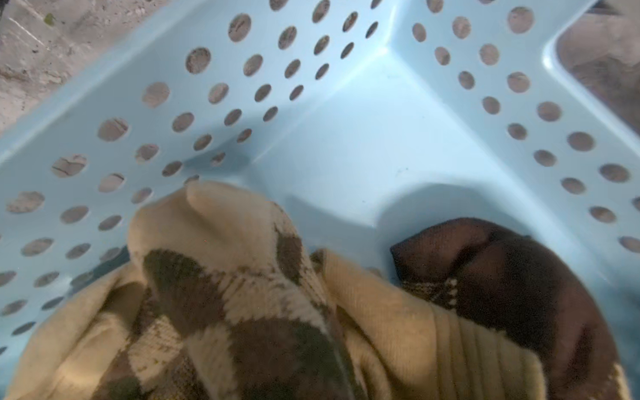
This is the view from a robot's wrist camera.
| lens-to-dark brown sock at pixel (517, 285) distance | 9.9 centimetres. |
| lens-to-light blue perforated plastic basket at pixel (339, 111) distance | 14.8 centimetres. |
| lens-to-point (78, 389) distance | 9.3 centimetres. |
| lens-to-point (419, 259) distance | 12.3 centimetres. |
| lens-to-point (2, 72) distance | 15.5 centimetres. |
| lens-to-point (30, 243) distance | 8.4 centimetres. |
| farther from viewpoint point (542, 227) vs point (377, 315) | Point (542, 227). |
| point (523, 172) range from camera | 13.7 centimetres. |
